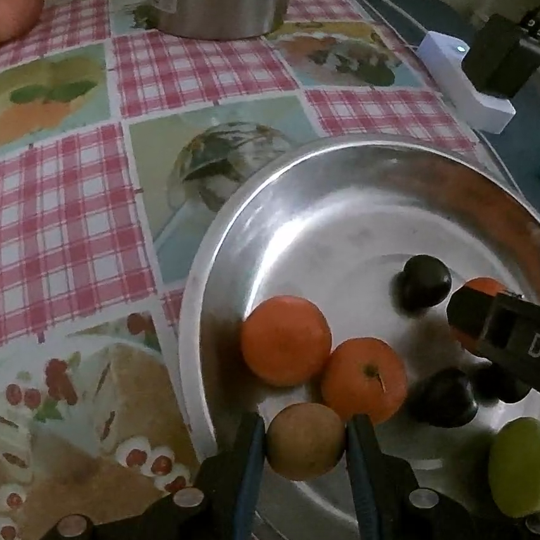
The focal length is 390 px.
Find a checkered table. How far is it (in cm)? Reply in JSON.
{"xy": [41, 206], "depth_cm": 16.7}
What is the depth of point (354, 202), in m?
0.200
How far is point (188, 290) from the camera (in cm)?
13.9
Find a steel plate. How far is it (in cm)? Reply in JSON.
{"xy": [357, 174], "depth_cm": 19.3}
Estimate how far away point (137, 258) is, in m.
0.171
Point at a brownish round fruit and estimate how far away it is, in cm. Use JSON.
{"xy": [304, 441], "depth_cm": 11.2}
